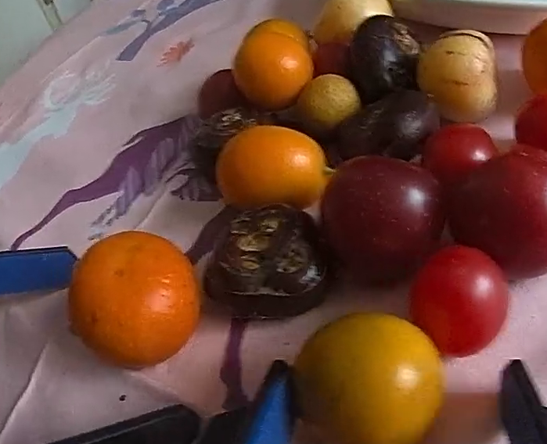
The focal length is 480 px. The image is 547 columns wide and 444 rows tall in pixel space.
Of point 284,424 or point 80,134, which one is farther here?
point 80,134

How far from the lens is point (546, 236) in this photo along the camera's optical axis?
11.6 cm

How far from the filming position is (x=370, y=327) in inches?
4.21

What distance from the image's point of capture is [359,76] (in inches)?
7.98

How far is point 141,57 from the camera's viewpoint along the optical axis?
0.362 m

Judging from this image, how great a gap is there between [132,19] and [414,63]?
351mm

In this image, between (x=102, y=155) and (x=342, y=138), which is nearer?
(x=342, y=138)

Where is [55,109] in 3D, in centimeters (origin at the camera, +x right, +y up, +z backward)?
(-17.8, 8.8, -34.9)

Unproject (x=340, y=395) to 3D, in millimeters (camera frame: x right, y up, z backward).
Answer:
(14, -38, -100)

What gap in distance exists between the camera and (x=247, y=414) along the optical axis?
0.093 metres

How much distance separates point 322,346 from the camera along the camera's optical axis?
0.353 feet

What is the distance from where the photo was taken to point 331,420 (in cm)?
10.1

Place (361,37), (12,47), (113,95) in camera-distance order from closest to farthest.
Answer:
(361,37) < (113,95) < (12,47)

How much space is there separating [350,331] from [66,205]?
0.199 m

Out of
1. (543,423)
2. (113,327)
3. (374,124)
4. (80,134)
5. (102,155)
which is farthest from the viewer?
(80,134)

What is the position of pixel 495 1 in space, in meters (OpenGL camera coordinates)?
(0.099, 0.107, -0.195)

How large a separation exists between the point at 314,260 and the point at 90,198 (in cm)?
15.2

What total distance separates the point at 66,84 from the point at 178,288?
0.314m

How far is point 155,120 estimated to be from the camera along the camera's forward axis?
0.279 meters

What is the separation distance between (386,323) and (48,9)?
62.19 inches

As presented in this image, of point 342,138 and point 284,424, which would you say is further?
point 342,138

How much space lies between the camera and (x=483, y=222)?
124mm

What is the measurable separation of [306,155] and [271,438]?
0.103 meters
